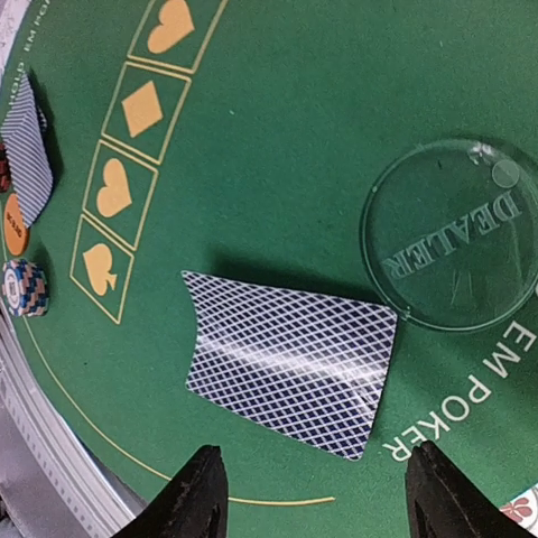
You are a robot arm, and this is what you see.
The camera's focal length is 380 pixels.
Input: Which side of centre would the orange disc appear on in a copy of this photo wrongly mirrored left-to-right twice, left or right?
Output: left
Input: To check whether a tray fits between them, you run a ruler from the blue-checked playing card at (295, 361) toward the orange disc. Which way in the picture does it point, left or right?
Output: left
Input: If the robot collected items in top-down order as shown in the photo, which of the blue-checked playing card at (295, 361) or the orange disc would be collected earlier?
Output: the orange disc
